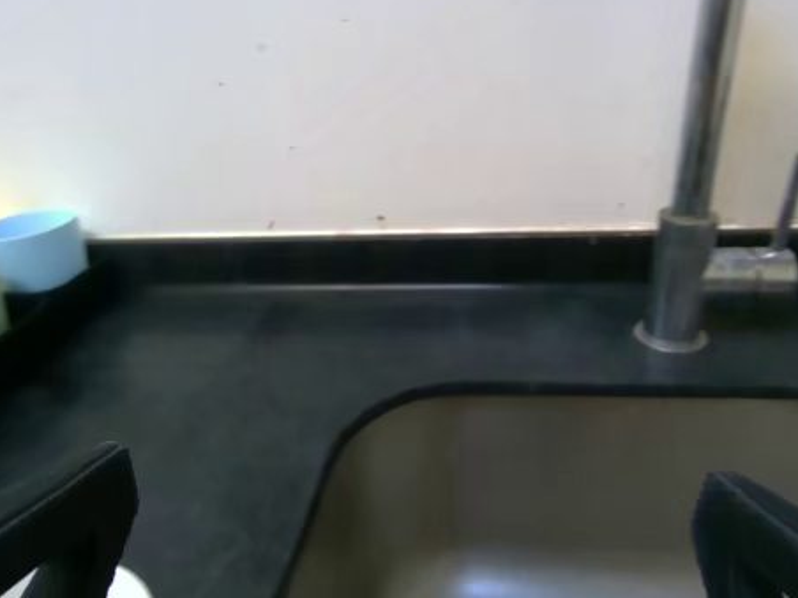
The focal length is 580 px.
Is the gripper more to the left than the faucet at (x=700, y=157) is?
yep

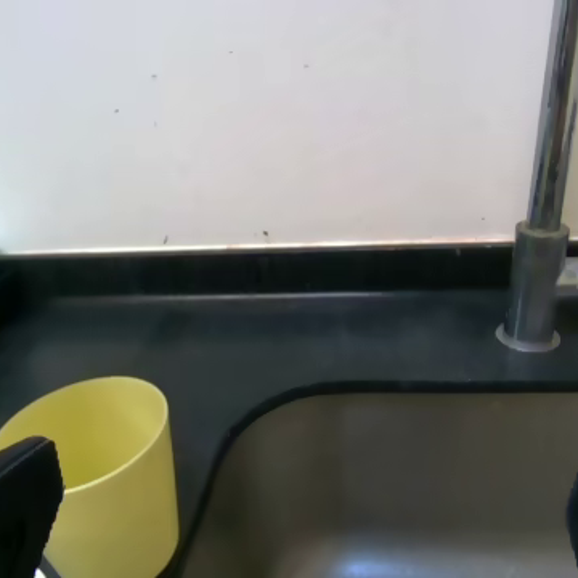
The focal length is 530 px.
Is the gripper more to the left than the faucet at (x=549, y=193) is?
yep

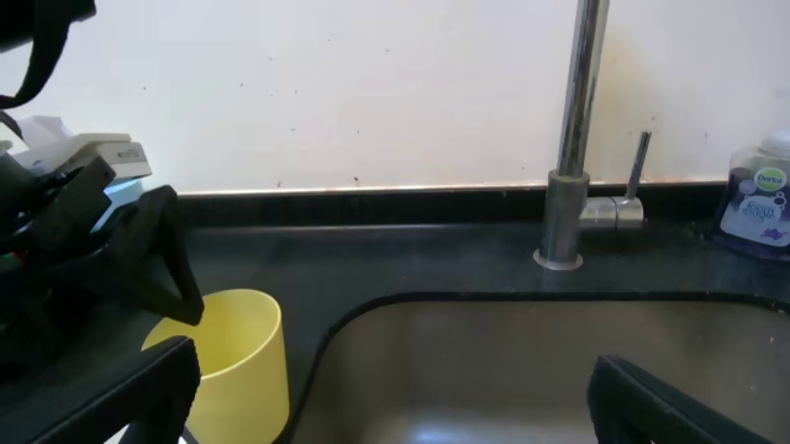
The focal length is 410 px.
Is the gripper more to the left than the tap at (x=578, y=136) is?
yep

